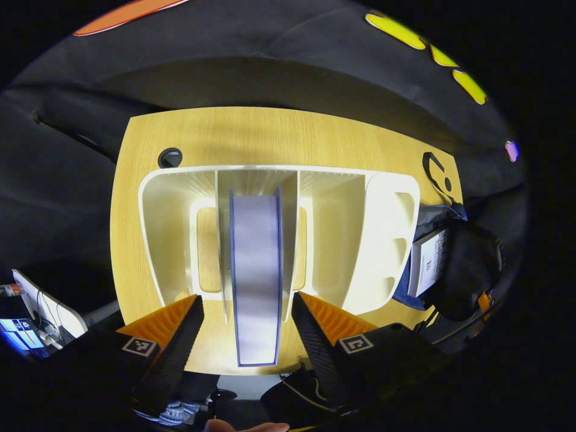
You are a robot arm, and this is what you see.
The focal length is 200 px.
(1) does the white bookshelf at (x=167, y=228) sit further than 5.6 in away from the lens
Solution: Yep
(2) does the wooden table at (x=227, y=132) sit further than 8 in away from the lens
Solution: Yep
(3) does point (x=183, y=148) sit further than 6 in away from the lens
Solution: Yep
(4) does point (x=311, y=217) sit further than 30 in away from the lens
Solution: Nope
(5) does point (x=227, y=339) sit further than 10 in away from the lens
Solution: Yep
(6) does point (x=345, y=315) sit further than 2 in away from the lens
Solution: Yep
